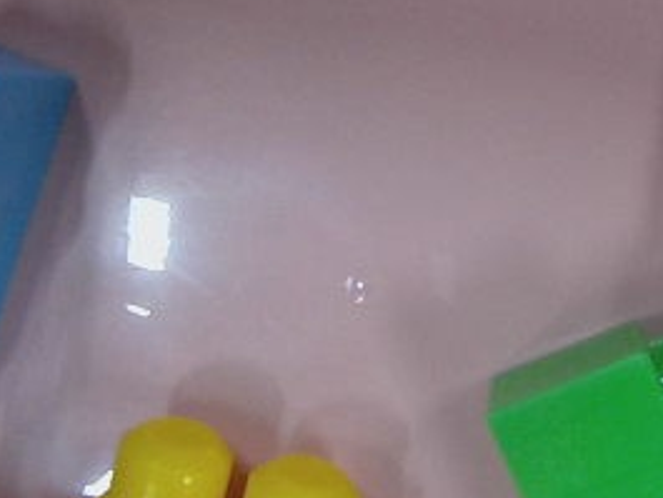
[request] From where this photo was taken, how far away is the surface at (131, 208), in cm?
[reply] 29
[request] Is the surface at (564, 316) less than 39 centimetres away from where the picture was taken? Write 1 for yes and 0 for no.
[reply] 1
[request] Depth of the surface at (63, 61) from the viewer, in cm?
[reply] 29
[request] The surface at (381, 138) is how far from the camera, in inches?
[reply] 11
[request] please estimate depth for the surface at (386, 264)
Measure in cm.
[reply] 28
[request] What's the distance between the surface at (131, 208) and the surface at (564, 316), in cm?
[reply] 11
